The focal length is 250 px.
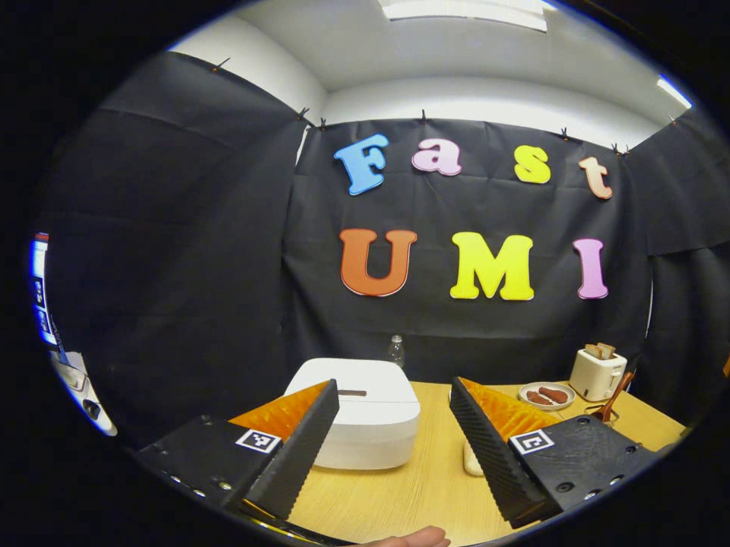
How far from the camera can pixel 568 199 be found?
0.715 m

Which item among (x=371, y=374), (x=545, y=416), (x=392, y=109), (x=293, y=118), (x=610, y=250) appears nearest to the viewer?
(x=545, y=416)

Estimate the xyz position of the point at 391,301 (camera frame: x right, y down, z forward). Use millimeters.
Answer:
(103, 122, 926)

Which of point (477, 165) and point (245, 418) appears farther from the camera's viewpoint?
point (477, 165)

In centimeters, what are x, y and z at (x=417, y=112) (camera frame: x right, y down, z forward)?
(27.1, -112.8, 116.3)

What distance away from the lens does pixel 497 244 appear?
2.759ft

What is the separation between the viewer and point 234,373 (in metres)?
0.780

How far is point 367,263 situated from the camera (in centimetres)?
97.6

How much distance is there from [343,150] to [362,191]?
0.993ft

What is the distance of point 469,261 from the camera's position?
869 mm

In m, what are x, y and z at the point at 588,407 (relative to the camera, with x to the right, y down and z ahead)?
(0.630, 0.460, 0.368)

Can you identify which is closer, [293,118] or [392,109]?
[293,118]

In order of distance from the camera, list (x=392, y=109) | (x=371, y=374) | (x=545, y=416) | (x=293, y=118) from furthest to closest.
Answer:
(x=392, y=109) > (x=293, y=118) > (x=371, y=374) > (x=545, y=416)

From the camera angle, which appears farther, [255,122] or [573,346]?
[255,122]

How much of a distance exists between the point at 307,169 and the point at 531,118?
1.279m

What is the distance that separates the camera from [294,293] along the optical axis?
1.019 m

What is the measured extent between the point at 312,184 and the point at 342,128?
41.8cm

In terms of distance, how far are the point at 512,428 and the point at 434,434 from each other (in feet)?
1.707

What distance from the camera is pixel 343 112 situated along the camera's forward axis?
4.828ft

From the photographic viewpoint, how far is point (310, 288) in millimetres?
994

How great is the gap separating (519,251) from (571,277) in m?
0.253

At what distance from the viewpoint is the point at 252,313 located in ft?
2.903

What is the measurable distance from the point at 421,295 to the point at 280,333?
63.2 centimetres
